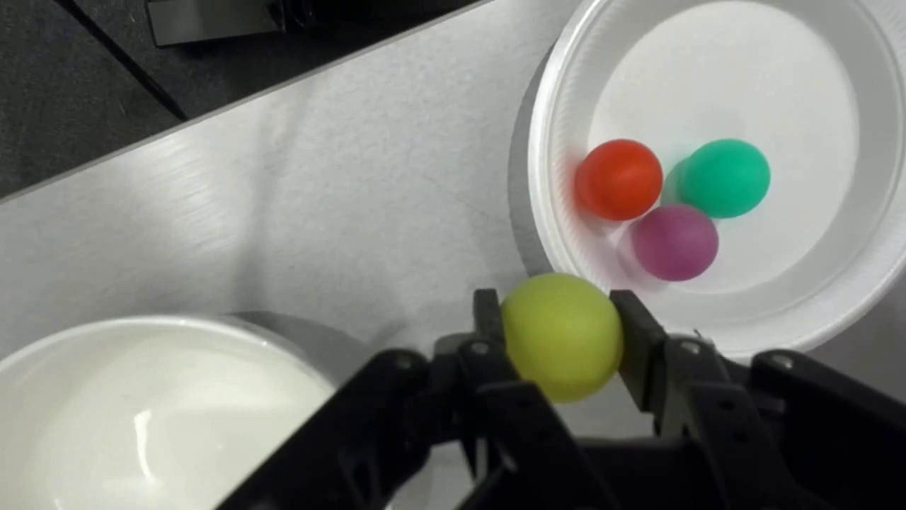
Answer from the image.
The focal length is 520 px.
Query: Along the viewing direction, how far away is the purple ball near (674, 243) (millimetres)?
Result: Around 243mm
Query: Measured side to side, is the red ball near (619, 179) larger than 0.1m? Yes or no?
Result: No
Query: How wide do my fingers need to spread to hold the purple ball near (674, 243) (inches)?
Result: Around 1.5in
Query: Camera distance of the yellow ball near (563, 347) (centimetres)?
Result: Around 14.7cm
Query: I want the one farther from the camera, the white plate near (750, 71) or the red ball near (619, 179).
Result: The white plate
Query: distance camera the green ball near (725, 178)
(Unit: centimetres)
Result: Around 24.6cm
